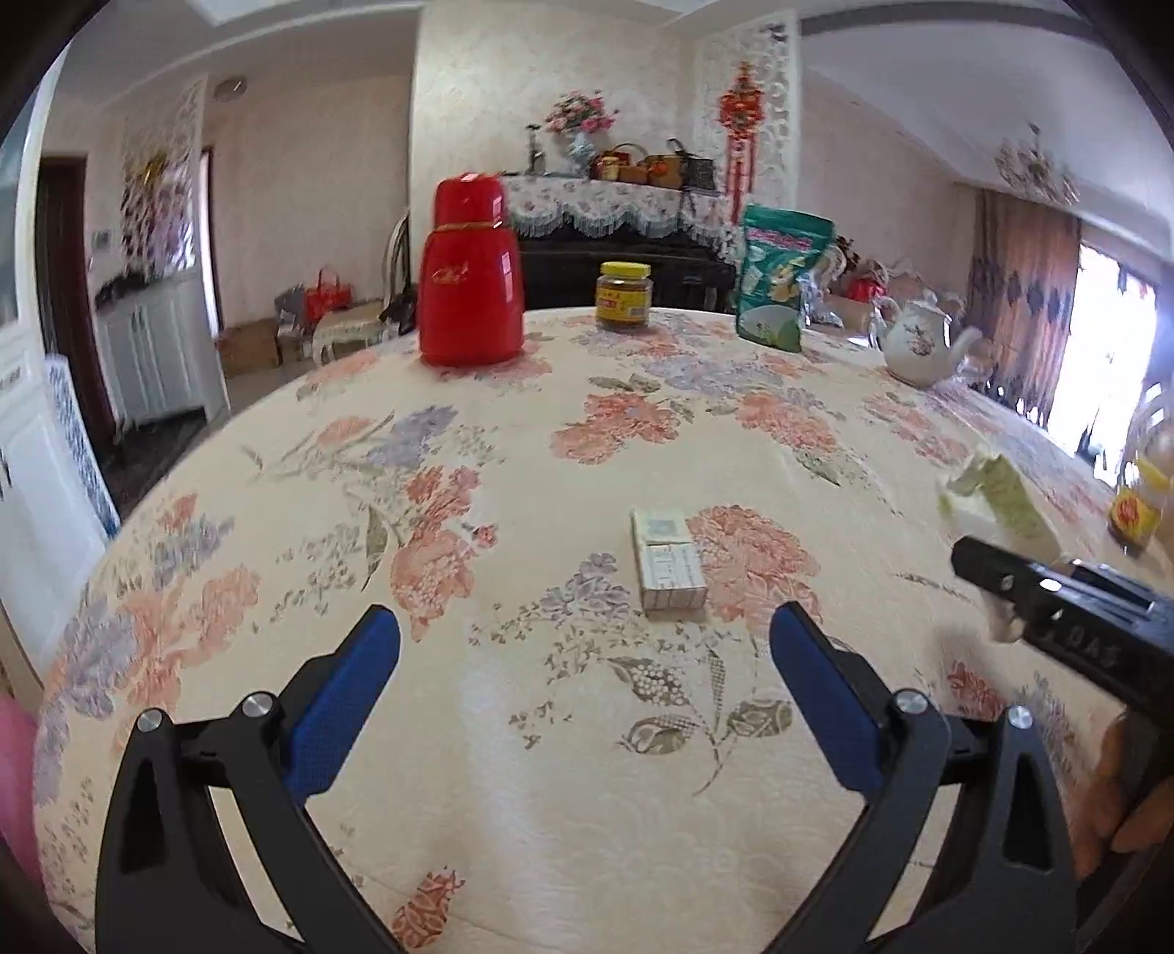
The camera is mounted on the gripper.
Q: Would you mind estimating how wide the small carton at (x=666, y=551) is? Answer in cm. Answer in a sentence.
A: The estimated width of the small carton at (x=666, y=551) is 3 centimetres.
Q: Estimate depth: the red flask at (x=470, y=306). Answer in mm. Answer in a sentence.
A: The distance from the camera to the red flask at (x=470, y=306) is 487 millimetres.
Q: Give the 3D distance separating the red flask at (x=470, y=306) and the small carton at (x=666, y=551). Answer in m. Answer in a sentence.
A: From the red flask at (x=470, y=306) to the small carton at (x=666, y=551) it is 0.39 metres.
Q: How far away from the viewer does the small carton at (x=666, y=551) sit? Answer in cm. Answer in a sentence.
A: Measured from the camera, the small carton at (x=666, y=551) is 23 centimetres away.
